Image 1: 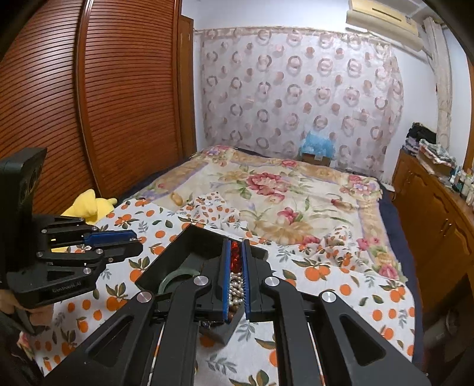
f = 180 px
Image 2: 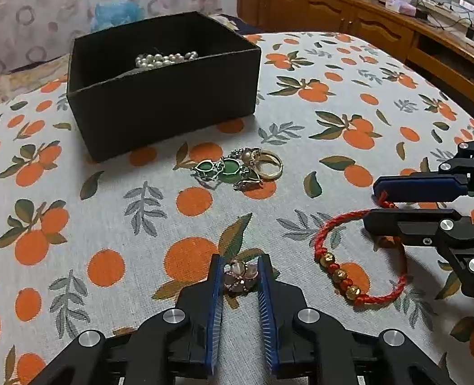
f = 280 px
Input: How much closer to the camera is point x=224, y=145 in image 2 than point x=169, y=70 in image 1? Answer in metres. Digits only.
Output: 0.761
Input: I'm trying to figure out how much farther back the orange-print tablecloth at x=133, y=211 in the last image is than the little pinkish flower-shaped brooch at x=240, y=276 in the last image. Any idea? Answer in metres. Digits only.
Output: 0.026
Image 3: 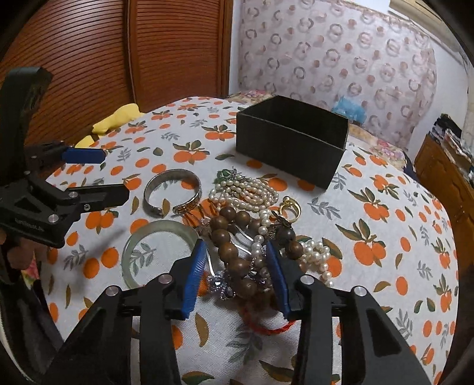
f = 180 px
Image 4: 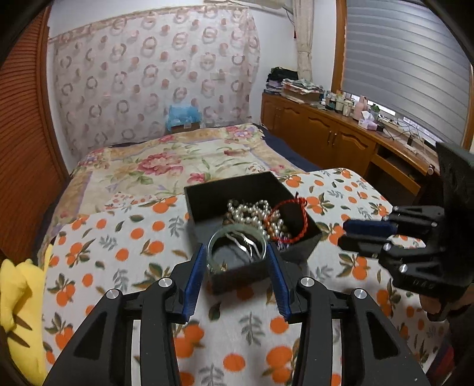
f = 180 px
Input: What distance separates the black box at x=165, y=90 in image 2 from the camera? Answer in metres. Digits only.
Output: 0.160
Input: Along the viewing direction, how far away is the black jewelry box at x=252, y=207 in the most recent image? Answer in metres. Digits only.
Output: 0.254
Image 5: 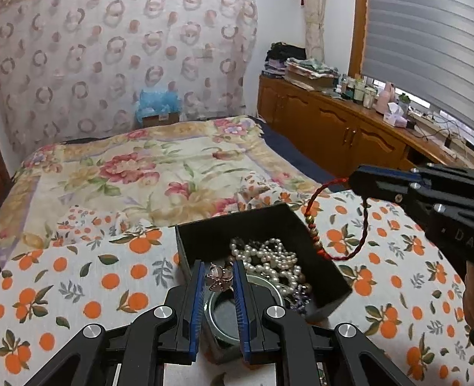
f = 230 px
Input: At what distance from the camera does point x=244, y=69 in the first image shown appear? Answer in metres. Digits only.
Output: 1.635
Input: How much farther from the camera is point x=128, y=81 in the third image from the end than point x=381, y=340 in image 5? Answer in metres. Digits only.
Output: 0.458
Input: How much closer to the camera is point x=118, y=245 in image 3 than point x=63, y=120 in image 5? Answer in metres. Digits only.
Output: 1.328
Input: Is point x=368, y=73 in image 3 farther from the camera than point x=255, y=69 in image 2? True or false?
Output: true
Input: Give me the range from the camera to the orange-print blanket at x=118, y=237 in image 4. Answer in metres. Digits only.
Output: 0.226
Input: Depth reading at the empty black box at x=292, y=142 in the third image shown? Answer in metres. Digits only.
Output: 0.181
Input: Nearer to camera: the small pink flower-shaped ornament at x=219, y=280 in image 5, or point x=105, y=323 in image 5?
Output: small pink flower-shaped ornament at x=219, y=280 in image 5
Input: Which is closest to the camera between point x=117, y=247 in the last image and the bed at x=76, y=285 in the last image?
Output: bed at x=76, y=285 in the last image
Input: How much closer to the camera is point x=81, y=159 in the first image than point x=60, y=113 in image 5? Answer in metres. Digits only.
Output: 0.783
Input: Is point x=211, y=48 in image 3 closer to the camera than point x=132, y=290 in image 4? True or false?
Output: false
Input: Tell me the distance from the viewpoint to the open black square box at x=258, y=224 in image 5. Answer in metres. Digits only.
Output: 0.260
